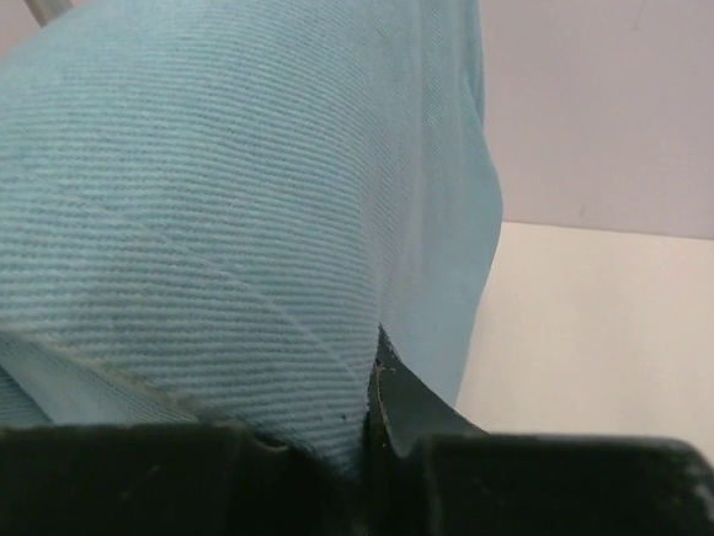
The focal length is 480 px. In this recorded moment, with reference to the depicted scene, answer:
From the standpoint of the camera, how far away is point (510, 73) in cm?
43.6

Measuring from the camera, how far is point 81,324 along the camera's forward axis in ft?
0.22

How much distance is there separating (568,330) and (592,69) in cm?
24.3

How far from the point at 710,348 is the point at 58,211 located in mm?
554

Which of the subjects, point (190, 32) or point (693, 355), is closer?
point (190, 32)

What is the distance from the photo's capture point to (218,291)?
2.93 inches

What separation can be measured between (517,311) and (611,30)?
0.26 meters

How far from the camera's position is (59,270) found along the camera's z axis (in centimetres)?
6.7

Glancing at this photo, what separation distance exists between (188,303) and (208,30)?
0.179ft

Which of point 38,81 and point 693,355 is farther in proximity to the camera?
point 693,355

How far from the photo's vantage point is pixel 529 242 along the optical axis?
1.793 feet

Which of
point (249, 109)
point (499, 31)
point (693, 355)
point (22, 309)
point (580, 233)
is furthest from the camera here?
point (580, 233)

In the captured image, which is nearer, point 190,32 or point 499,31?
point 190,32

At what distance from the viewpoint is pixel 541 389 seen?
1.402ft

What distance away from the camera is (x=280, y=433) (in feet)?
0.23

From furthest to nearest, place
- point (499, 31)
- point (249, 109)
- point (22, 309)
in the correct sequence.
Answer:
point (499, 31)
point (249, 109)
point (22, 309)

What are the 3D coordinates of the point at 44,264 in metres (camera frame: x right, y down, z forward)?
(-0.043, 0.000, 0.067)

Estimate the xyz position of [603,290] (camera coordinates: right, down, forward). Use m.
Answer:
(0.260, 0.023, 0.503)

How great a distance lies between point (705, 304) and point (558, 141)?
0.757 ft

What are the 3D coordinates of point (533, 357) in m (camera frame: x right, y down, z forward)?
(0.166, 0.084, 0.449)

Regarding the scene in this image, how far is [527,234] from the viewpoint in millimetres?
554

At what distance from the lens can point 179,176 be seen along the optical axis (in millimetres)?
77

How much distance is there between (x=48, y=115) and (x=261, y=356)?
5.1cm
